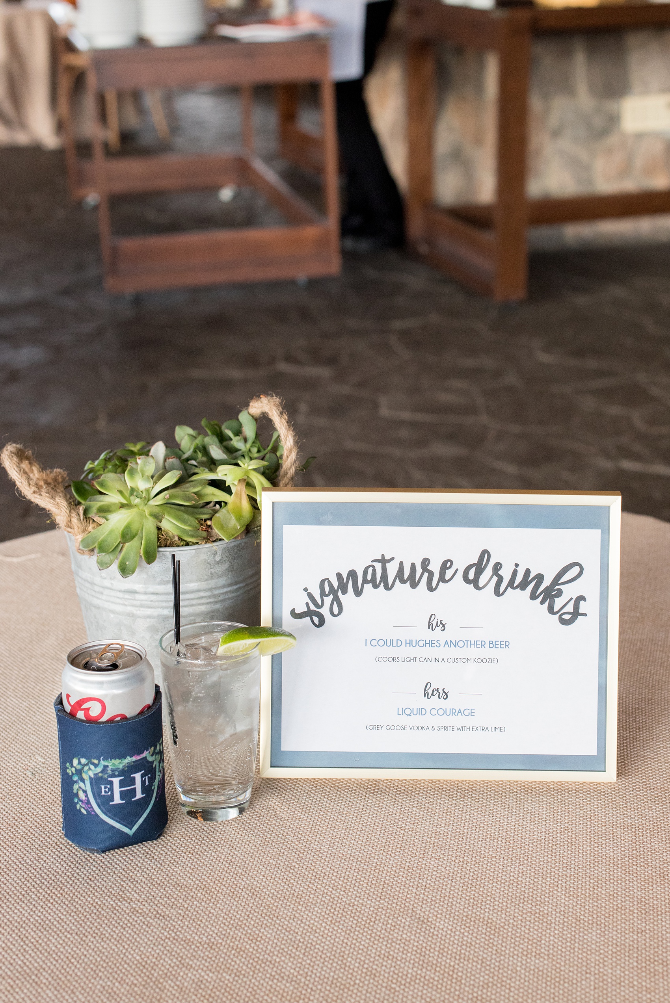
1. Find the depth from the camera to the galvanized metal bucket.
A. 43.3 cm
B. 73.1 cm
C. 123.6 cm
C.
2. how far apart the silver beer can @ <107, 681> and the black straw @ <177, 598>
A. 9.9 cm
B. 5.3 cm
A.
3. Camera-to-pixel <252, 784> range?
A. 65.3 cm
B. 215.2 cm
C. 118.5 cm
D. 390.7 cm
C.
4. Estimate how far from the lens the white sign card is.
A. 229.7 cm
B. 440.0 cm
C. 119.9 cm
C.
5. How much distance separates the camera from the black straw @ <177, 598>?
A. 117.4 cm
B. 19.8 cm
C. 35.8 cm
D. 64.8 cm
A.
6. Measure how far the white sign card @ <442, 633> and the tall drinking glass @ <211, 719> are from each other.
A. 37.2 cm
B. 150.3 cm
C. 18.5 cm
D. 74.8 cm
C.
